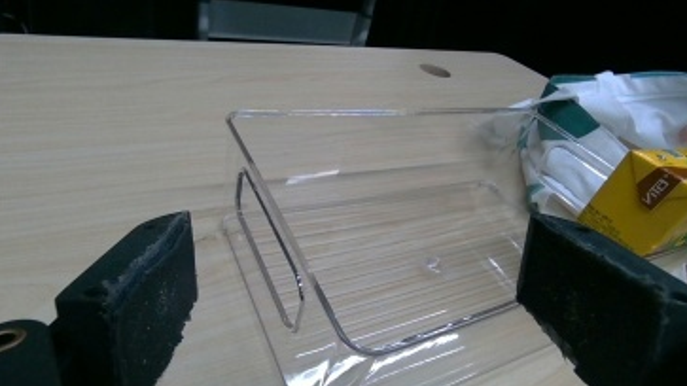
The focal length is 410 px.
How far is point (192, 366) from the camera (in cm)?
19.7
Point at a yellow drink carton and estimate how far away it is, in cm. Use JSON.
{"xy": [653, 209], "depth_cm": 20.7}
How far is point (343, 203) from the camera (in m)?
0.32
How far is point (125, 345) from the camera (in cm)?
6.4
